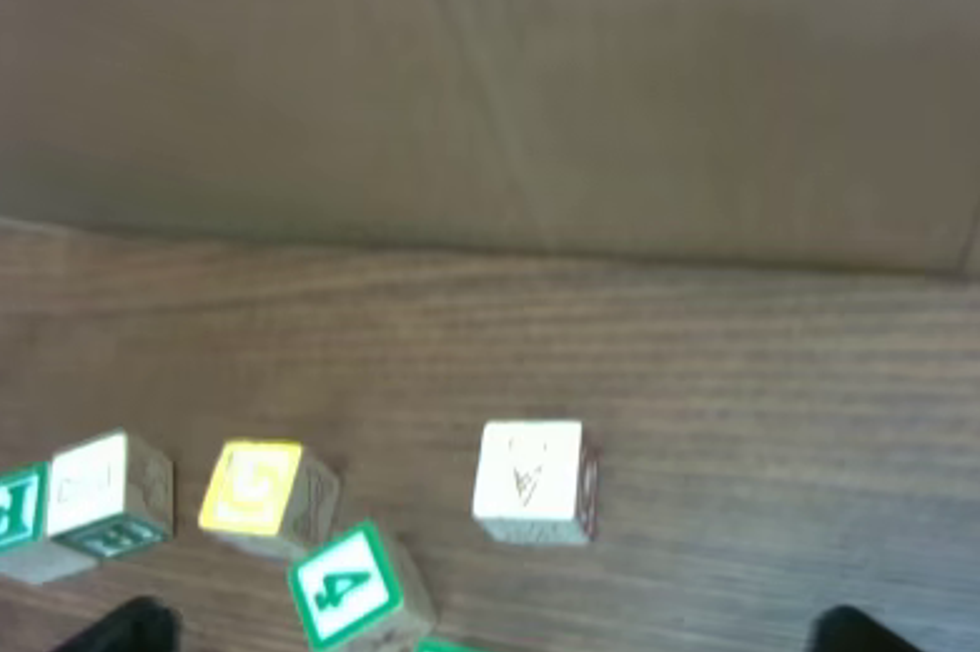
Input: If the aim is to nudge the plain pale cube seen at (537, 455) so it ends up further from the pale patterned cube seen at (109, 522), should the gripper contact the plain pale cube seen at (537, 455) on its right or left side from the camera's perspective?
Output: left
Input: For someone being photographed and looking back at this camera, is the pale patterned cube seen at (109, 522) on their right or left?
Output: right
